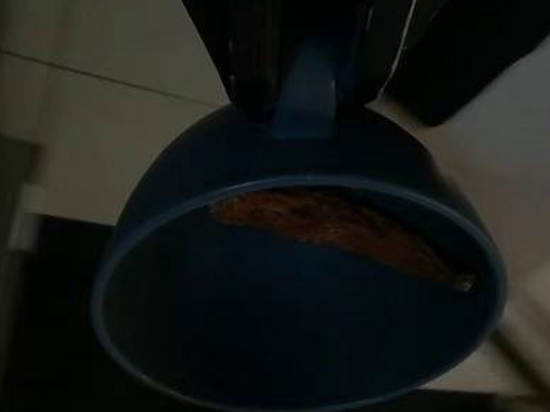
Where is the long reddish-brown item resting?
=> inside the blue bowl
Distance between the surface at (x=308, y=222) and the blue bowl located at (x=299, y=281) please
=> 0.053 metres.
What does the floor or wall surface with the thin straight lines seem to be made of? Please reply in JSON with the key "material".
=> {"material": "tile"}
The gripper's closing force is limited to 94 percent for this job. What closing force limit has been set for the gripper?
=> The gripper's closing force is limited to 94 percent.
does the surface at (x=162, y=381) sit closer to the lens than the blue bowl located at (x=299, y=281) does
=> Yes.
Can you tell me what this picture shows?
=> A dim, slightly blurry view of a dark gripper at the rim of a blue bowl that has a long reddish-brown item inside.
